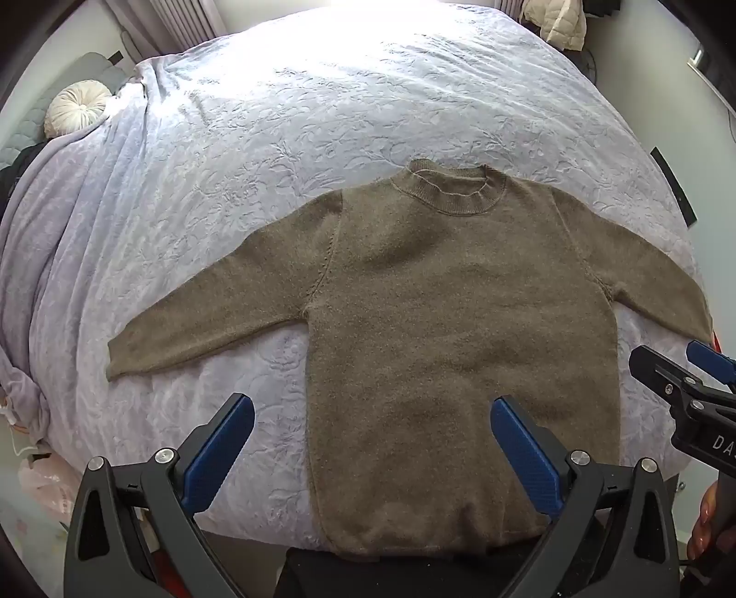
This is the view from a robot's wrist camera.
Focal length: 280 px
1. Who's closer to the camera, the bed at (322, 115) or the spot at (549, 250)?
the spot at (549, 250)
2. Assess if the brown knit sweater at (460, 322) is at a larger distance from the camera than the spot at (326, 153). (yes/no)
no
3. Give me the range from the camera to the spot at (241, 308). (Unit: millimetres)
~345 millimetres
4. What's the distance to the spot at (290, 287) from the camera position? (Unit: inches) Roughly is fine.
~14 inches
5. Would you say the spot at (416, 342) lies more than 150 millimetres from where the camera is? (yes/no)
yes
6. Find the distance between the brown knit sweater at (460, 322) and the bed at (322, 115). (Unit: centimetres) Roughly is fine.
~44 centimetres
